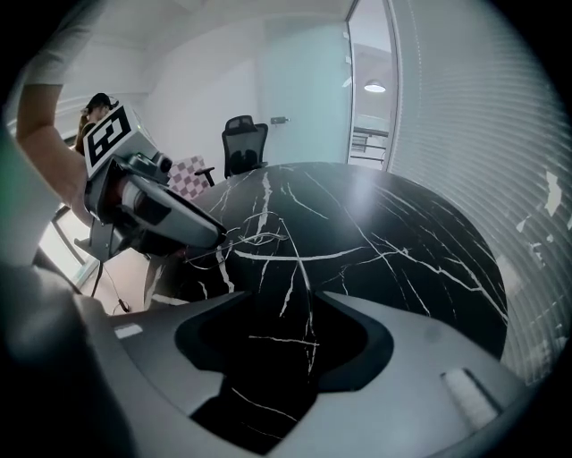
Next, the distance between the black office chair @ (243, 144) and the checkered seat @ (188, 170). approx. 2.0 feet
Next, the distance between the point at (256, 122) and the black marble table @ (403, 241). approx. 5.9 feet
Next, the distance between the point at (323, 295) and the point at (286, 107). approx. 5.9 feet
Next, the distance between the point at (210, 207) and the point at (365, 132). approx. 7.2 feet
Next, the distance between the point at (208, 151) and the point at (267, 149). approx. 2.8 feet
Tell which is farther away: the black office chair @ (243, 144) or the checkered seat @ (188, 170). the black office chair
